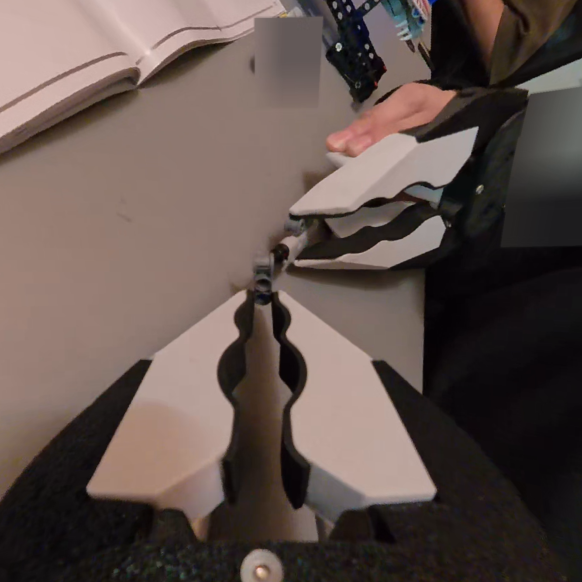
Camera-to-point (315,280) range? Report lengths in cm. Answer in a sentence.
I'd say 20.9 cm.
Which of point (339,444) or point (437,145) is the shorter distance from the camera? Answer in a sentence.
Point (339,444) is in front.
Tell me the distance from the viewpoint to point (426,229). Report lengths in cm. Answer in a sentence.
It's 21.3 cm away.
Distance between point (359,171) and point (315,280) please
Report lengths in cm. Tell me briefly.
Roughly 6.3 cm.
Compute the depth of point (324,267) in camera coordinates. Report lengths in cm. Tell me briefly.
Somewhere near 19.1 cm.
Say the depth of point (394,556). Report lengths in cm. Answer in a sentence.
It's roughly 4.9 cm from the lens.
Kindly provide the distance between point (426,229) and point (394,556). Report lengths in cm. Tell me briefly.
About 19.0 cm, straight-line.
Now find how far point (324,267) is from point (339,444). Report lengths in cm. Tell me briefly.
Looks like 12.8 cm.
